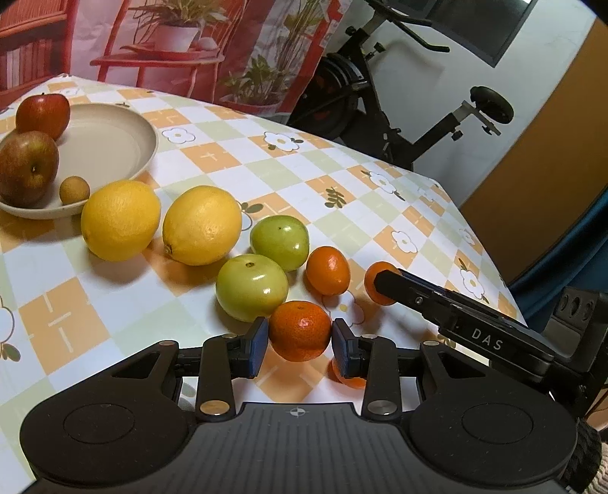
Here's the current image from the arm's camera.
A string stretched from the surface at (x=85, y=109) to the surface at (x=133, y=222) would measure 0.233 m.
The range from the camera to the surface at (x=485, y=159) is 1.138 m.
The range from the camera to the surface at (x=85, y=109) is 0.237 m.
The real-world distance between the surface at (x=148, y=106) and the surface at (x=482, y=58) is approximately 1.514 m.
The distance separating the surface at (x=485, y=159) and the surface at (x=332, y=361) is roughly 1.424 m.
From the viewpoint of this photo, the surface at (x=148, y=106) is 0.332 m away.
